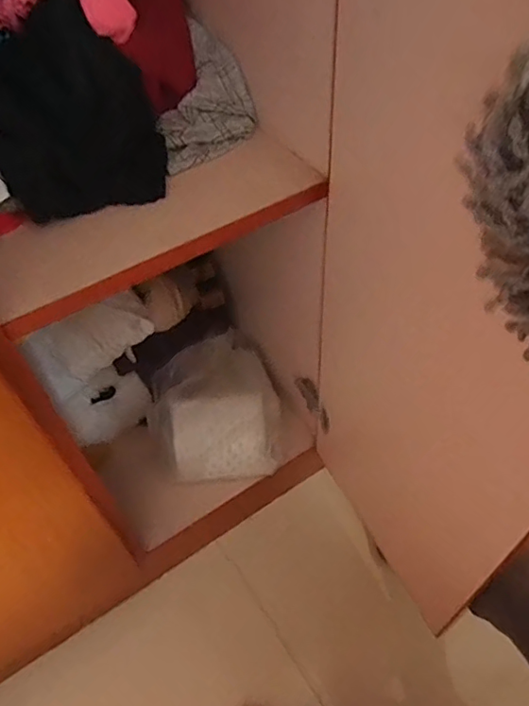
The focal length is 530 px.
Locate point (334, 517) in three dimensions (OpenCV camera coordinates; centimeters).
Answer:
(16.1, 37.7, 119.4)

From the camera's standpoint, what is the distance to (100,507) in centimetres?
74.1

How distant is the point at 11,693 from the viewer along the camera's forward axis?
1161 millimetres

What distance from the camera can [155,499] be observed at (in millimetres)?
1025

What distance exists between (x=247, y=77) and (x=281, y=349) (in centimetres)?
48.5

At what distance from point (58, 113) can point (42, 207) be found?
3.92 inches

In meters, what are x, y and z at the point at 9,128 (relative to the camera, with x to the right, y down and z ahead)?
(-0.267, -0.235, 0.582)

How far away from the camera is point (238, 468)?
1.01 meters

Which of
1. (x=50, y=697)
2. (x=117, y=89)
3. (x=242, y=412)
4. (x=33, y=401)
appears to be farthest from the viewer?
(x=50, y=697)

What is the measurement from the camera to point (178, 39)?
68.4cm

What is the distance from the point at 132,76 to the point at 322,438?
2.073 feet

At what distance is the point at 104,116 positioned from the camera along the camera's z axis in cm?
60.0

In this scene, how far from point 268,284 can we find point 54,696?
109.4 cm

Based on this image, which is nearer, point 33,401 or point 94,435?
point 33,401

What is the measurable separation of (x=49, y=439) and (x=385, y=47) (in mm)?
501

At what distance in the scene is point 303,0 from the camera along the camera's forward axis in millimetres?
521

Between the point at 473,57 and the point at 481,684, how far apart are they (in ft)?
4.34

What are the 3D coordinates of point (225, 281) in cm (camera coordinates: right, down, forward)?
(-7.6, -13.9, 105.8)

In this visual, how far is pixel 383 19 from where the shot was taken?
1.425ft

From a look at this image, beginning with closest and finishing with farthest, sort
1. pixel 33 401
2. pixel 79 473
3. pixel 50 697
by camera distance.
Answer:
pixel 33 401
pixel 79 473
pixel 50 697

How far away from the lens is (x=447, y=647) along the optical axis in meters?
1.24

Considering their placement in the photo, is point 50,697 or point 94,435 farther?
point 50,697
